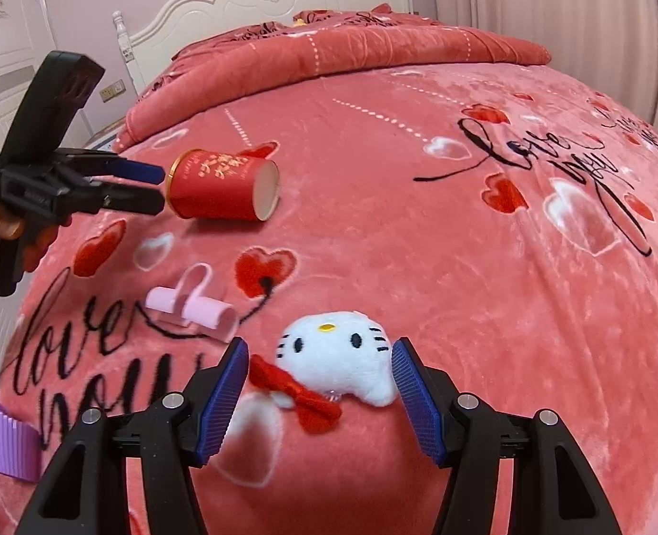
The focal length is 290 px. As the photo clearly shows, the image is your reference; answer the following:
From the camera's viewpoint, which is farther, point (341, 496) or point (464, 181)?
point (464, 181)

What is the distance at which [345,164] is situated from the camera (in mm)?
294

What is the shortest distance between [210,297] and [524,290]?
0.204m

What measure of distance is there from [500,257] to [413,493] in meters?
0.160

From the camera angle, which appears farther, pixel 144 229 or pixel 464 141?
pixel 464 141

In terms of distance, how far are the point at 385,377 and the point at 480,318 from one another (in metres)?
0.074

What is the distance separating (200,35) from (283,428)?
75.11 inches

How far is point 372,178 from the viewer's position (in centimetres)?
26.8

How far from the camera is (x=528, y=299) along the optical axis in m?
0.157

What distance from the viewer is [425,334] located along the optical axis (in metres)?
0.155

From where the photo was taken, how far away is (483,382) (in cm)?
12.9

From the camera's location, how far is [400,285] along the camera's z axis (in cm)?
18.0

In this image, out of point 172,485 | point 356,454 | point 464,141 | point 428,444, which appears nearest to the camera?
point 172,485

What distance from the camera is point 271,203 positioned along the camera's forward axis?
0.245 m

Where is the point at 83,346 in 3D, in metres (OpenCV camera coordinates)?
(-0.205, 0.066, 0.177)

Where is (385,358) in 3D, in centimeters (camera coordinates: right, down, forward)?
(2.5, 4.1, 12.7)

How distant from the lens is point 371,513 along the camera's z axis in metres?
0.094

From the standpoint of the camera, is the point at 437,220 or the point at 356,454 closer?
the point at 356,454

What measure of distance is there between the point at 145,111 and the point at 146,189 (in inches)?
22.52

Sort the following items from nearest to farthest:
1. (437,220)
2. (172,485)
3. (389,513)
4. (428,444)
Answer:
(172,485) → (428,444) → (389,513) → (437,220)

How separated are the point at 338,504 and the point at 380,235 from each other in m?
0.174

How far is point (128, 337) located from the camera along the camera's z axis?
0.589 ft

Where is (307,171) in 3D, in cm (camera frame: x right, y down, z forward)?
(-2.2, -9.9, 29.3)
